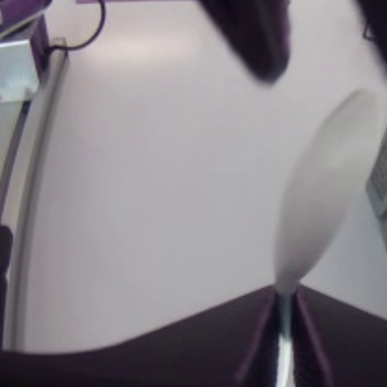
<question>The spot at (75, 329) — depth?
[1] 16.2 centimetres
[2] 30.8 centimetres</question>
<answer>[2]</answer>
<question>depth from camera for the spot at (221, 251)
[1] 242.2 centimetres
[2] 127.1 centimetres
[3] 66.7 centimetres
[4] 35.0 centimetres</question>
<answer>[4]</answer>
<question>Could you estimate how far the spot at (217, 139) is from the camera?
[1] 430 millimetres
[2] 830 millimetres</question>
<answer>[1]</answer>
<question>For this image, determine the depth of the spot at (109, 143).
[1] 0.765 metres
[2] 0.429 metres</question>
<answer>[2]</answer>
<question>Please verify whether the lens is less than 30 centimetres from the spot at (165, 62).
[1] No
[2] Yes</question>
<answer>[1]</answer>
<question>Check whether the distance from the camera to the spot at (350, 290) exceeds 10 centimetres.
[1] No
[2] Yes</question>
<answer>[2]</answer>
